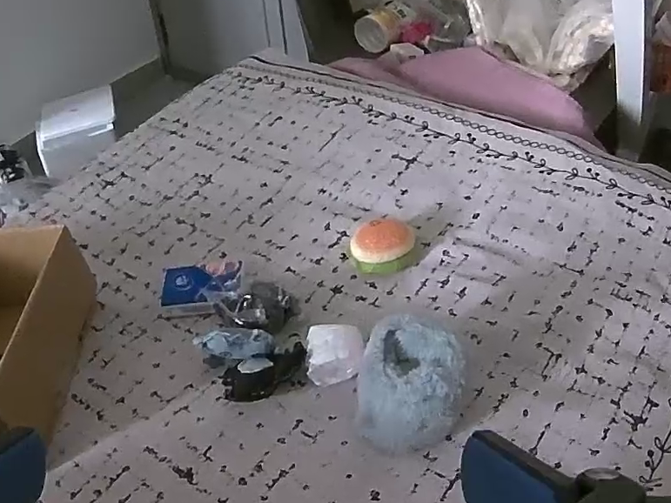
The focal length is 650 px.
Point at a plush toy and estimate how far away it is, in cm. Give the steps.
Location: (413, 365)
Edges: (410, 450), (413, 316)
Span in the image = √((413 − 410)² + (450 − 316)²) = 134 px
Physical span ≈ 8.9 cm
Distance = focal length × physical span / span in the image = 650 × 8.9 / 134 = 43.2 cm
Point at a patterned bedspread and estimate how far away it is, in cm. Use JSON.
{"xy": [621, 313], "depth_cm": 47.1}
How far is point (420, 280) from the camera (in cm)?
54.8
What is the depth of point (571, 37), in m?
0.76
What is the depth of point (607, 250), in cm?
53.1
